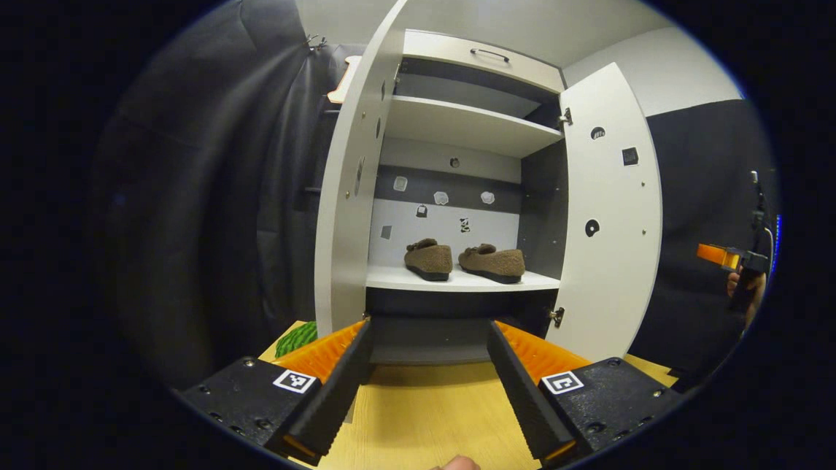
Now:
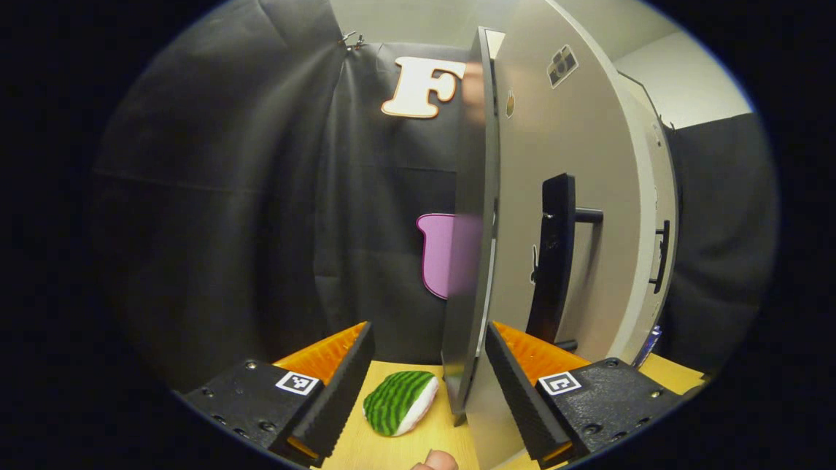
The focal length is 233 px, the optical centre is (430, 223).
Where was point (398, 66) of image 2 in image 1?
[346, 64]
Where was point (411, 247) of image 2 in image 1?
hidden
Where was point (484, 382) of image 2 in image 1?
[356, 303]
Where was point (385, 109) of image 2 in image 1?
[328, 97]
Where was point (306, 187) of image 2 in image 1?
[258, 158]
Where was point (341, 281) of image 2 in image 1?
[279, 238]
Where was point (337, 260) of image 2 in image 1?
[276, 219]
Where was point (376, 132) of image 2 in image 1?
[319, 117]
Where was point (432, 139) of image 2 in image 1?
hidden
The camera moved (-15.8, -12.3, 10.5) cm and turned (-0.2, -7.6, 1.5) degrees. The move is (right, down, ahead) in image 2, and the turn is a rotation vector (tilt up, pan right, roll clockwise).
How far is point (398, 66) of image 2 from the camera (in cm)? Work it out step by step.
In image 1: (346, 64)
Lens distortion: too large to triangulate
Estimated depth ≈ 64.5 cm
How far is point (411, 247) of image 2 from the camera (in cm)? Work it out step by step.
In image 1: hidden, so can't triangulate
Estimated depth ≈ 67.8 cm
